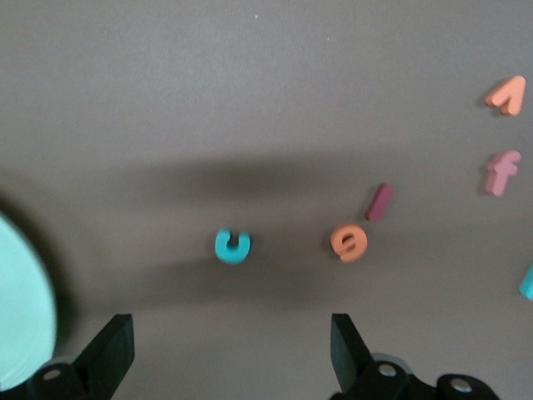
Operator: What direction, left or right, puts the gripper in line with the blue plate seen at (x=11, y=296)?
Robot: Going by the photo, left.
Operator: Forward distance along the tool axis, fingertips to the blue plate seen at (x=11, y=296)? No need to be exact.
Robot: About 0.07m along the axis.
